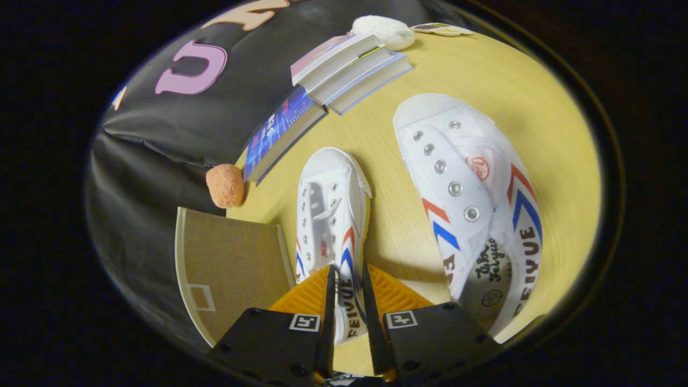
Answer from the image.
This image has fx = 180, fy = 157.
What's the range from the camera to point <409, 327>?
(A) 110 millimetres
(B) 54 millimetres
(B) 54 millimetres
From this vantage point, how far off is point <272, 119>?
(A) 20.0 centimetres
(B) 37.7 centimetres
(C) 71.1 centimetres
(B) 37.7 centimetres
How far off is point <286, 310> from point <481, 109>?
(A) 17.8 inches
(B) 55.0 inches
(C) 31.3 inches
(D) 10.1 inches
(D) 10.1 inches
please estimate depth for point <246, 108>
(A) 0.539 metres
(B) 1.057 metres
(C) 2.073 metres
(A) 0.539 metres
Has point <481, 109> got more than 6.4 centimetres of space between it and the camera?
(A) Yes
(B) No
(A) Yes
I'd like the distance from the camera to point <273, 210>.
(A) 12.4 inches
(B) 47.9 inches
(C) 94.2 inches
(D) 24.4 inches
(A) 12.4 inches
